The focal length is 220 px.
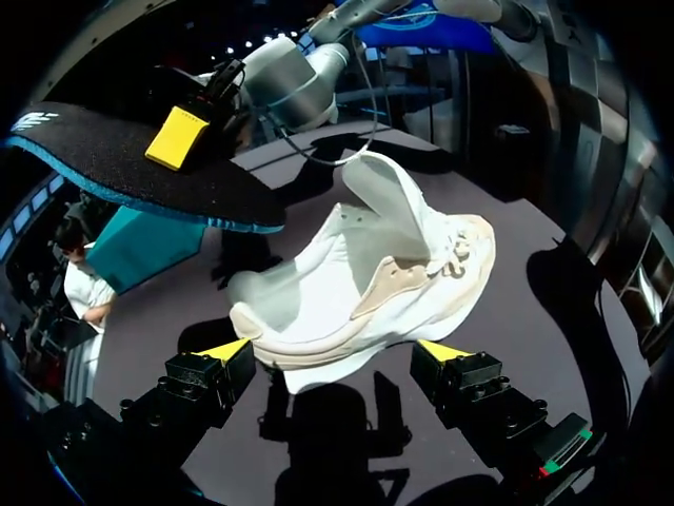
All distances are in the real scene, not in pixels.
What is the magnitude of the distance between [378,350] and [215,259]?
0.315 m

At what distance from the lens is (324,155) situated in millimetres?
591

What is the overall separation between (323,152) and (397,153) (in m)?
0.221

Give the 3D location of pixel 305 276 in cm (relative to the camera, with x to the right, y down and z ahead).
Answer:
(-2.4, 1.6, 18.6)

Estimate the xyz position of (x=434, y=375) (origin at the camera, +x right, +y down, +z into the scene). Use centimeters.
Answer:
(4.1, 4.9, 7.7)

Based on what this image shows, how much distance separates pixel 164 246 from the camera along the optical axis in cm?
34.6

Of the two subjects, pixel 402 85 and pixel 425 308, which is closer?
pixel 425 308

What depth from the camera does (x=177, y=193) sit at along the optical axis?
7.4cm

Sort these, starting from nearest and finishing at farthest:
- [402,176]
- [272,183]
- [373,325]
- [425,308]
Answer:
[402,176], [373,325], [425,308], [272,183]

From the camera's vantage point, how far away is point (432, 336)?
190 mm

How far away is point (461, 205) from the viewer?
332mm

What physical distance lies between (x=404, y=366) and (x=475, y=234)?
0.496 feet

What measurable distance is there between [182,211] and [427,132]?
85.31 inches

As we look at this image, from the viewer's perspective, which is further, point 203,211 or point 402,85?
point 402,85

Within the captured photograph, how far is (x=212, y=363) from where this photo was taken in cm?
6.4

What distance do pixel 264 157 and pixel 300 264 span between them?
68.5 centimetres

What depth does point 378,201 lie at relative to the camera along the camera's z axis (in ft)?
0.525

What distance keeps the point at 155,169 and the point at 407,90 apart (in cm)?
270.3

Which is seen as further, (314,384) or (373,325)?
(314,384)

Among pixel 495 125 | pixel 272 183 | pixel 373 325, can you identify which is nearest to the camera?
pixel 373 325

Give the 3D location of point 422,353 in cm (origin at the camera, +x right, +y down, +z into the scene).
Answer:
(4.1, 4.4, 9.0)

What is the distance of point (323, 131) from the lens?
2.658ft

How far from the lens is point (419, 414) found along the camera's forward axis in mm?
152
